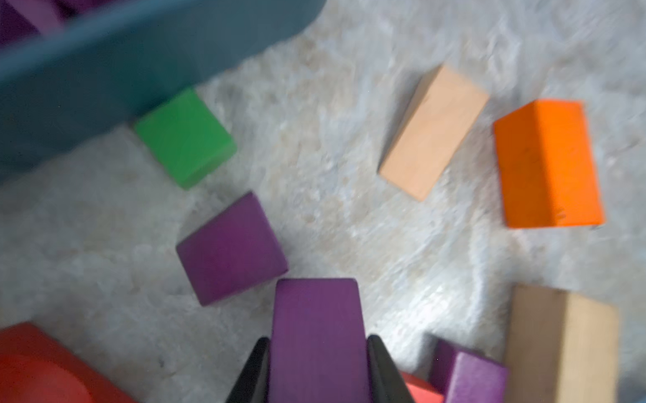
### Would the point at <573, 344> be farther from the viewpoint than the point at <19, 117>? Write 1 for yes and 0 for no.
1

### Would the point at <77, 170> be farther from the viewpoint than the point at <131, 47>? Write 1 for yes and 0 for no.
1

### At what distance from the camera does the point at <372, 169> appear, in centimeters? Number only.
14.7

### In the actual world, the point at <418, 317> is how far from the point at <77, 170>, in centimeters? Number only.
17.0

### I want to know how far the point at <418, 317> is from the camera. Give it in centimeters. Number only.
14.3

